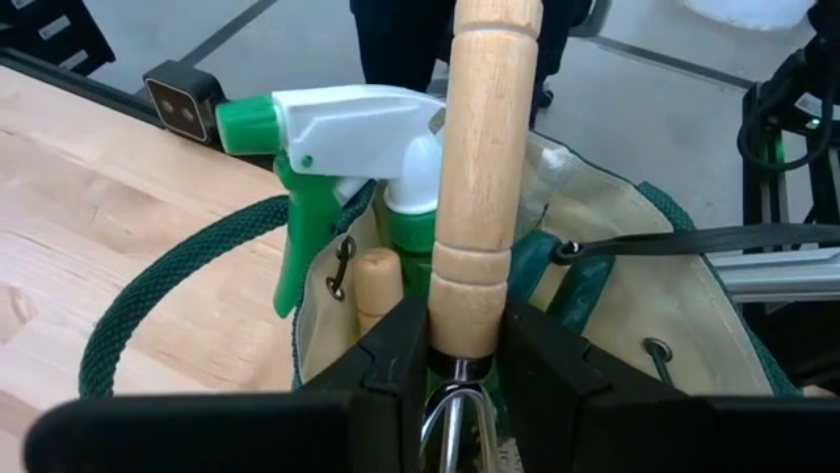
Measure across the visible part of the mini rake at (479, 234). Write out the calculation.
Real size ~ 1.7 cm
Edges: (436, 230), (512, 238)
Size in the image = sqrt((512 - 436)**2 + (238 - 230)**2) = 76 px
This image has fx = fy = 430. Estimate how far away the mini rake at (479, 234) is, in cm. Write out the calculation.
Depth = focal length * real size / size in the image = 430 * 1.7 / 76 = 9.6 cm
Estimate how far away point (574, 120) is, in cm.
163.6
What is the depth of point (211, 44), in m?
1.779
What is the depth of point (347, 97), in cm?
12.5
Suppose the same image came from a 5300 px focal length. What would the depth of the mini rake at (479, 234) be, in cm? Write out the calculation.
Depth = focal length * real size / size in the image = 5300 * 1.7 / 76 = 118.6 cm
